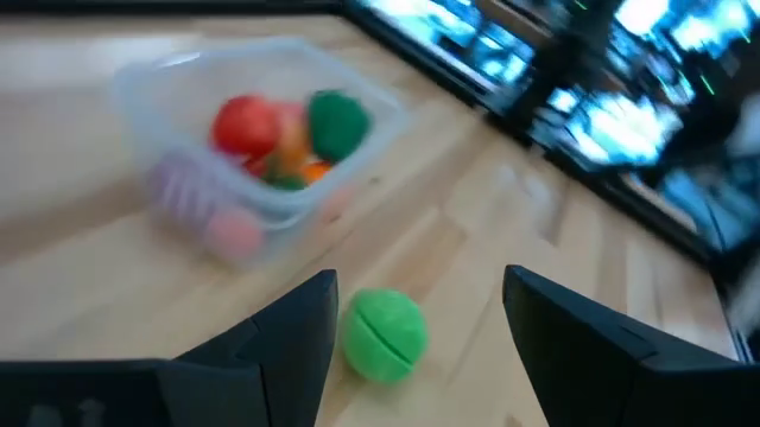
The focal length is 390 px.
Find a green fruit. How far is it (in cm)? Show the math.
Position in the image: (382, 335)
Edges: (384, 288), (384, 383)
Size in the image = 383 - 288 = 95 px
Physical size ~ 5.3 cm
Distance = focal length * physical size / size in the image = 390 * 5.3 / 95 = 21.8 cm
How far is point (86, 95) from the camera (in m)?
0.297
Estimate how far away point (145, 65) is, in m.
0.212
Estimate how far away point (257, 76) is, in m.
0.297
